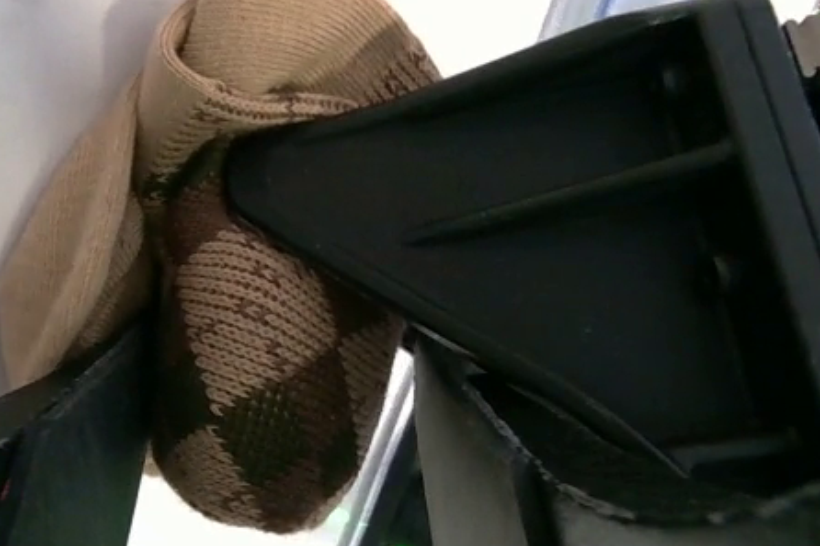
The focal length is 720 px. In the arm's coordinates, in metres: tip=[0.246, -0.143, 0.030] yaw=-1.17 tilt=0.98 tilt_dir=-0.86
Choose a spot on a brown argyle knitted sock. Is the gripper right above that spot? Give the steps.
Brown argyle knitted sock: at (271, 355)
Where the gripper would land: (187, 291)
Error right in the picture ≈ -0.020 m (measured in the arm's xy plane; from this camera angle, the point appears right of the landing spot)
Error up in the picture ≈ 0.018 m (measured in the arm's xy plane; from this camera angle, the point appears below the landing spot)
Picture right, in the arm's axes = (cos(yaw), sin(yaw)) = (cos(-1.17), sin(-1.17)) = (0.390, -0.921)
Picture up, in the arm's axes = (-sin(yaw), cos(yaw)) = (0.921, 0.390)
Move = error right × picture right + error up × picture up = -0.020 × (0.390, -0.921) + 0.018 × (0.921, 0.390) = (0.009, 0.025) m
New position = tip + move = (0.246, -0.143) + (0.009, 0.025) = (0.255, -0.118) m
Length of the move = √(0.009² + 0.025²) = 0.027 m
Lined up (within 0.02 m)? 0.027 ≥ 0.02, so no
